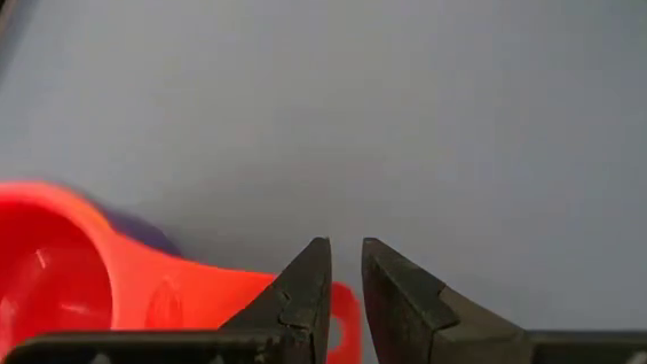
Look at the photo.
How much left-right adjustment before the fingers are lined up with the small red plastic measuring cup @ x=29, y=281? Roughly is fine. Reply in plain English.

I'd say 12 cm left.

The small red plastic measuring cup @ x=29, y=281 relative to the end effector axis, up/down, as seen from the wrist camera? Roughly is fine. Reply in plain English.

Go 3 cm down.

